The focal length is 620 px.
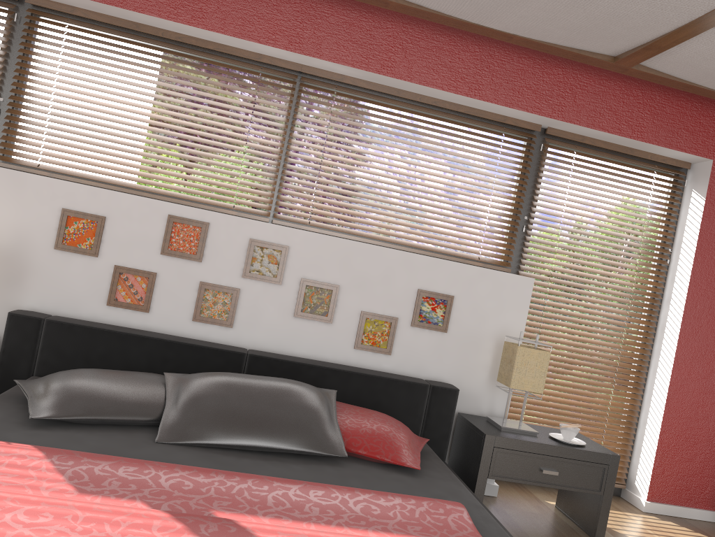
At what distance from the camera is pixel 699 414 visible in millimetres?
3674

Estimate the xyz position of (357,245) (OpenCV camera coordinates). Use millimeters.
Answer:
(-2, -117, 3205)

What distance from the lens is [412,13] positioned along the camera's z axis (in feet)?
10.1

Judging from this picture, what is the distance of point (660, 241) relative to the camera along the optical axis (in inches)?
152

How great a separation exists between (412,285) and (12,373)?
6.34 ft

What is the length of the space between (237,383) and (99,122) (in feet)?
5.59

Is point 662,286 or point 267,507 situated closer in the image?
point 267,507

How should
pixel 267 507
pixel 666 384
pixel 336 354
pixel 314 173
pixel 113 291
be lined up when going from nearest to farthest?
pixel 267 507
pixel 113 291
pixel 336 354
pixel 314 173
pixel 666 384

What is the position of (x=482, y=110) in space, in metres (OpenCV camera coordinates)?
(0.72, -0.91, 3.56)

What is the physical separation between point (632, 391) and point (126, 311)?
2957mm

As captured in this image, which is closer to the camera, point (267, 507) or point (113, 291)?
point (267, 507)

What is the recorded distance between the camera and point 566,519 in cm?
322

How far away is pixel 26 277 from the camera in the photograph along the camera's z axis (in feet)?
9.67

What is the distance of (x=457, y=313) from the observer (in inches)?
130

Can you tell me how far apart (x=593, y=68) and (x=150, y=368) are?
9.39 feet

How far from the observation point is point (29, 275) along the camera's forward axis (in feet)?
9.67

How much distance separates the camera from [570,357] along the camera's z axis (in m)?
3.71

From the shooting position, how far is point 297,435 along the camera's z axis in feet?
7.70

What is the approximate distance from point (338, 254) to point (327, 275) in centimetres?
12

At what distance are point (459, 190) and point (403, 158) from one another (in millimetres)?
386

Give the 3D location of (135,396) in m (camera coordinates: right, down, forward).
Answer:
(-0.85, 0.49, 2.36)

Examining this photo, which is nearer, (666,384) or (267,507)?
(267,507)

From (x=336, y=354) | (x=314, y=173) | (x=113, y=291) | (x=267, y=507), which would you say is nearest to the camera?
(x=267, y=507)
